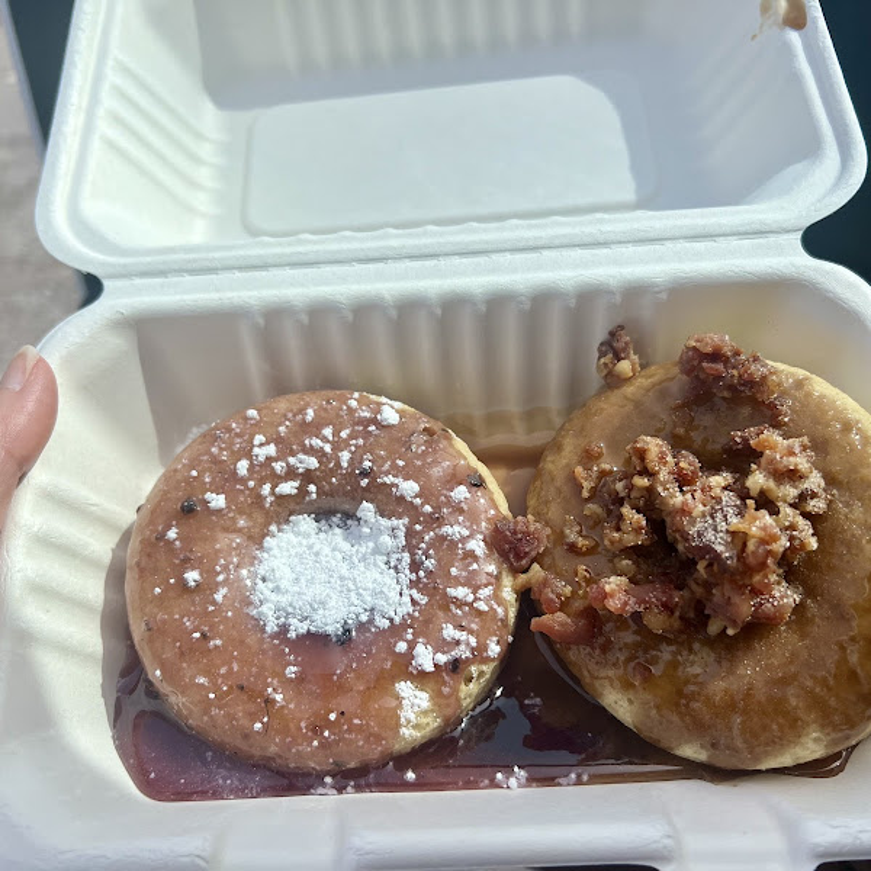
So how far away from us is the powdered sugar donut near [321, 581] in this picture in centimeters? 26.1 cm
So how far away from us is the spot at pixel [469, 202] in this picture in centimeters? 31.7 cm
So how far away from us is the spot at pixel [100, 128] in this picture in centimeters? 30.2 cm
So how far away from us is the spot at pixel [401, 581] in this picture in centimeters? 25.9 cm
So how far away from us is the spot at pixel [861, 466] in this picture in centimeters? 24.8 cm
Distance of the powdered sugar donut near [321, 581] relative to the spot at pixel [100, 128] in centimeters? 12.8 cm
